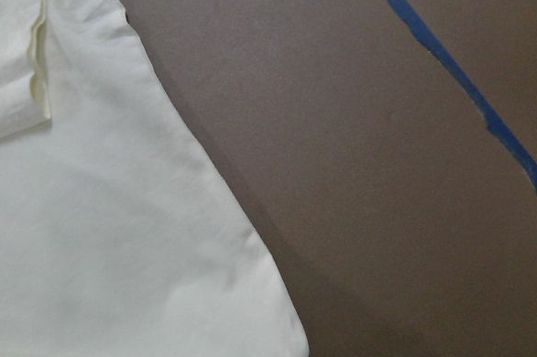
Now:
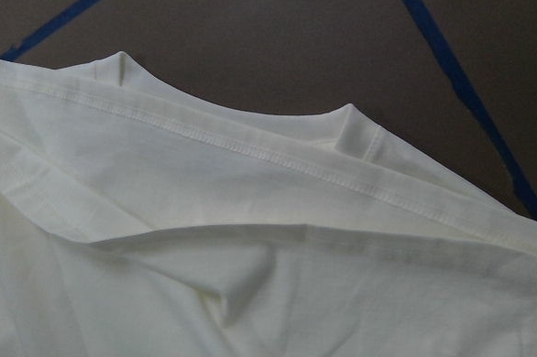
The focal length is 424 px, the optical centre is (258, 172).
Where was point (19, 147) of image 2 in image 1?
out of view
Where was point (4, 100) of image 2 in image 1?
out of view
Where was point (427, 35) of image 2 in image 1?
out of view
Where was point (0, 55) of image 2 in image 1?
out of view
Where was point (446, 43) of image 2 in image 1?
out of view
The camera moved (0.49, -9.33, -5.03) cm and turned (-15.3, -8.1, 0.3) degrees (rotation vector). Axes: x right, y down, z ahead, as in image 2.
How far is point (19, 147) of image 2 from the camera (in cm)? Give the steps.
Match in image 1: out of view, so can't triangulate
Depth ≈ 31.6 cm
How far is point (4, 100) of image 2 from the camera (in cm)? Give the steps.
Match in image 1: out of view, so can't triangulate
Depth ≈ 31.9 cm
